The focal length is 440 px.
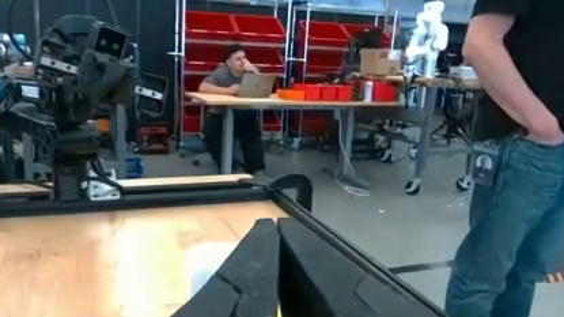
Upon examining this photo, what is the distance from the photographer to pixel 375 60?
3.682 metres

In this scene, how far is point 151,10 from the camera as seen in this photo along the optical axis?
3.782 meters

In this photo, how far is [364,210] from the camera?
3.300 m

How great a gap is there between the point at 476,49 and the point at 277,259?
119.7 centimetres

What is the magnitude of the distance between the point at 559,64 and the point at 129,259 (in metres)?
1.101

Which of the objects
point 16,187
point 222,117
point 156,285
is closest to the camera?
point 156,285

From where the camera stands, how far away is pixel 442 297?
2.188 m

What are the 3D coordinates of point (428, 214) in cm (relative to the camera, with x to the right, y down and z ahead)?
(103.7, 40.1, 330.5)

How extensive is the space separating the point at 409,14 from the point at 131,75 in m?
5.534

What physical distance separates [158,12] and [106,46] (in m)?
3.522

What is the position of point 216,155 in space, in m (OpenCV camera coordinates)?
(-0.556, -0.022, 3.681)

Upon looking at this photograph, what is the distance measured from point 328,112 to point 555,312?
9.832ft

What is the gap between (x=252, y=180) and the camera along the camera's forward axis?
2.877ft

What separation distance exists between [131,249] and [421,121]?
344.3cm

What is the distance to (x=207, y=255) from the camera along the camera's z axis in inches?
17.43

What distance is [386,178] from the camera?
4.149 meters

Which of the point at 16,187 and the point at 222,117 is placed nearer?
the point at 16,187

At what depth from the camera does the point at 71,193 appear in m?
0.683

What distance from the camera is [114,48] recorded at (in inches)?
23.32

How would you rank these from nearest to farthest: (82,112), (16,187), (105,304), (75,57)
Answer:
(105,304) < (75,57) < (82,112) < (16,187)

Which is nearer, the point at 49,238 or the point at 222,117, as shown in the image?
the point at 49,238

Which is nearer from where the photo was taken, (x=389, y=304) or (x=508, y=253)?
(x=389, y=304)

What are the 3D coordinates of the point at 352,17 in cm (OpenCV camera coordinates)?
(72.3, -148.1, 475.6)
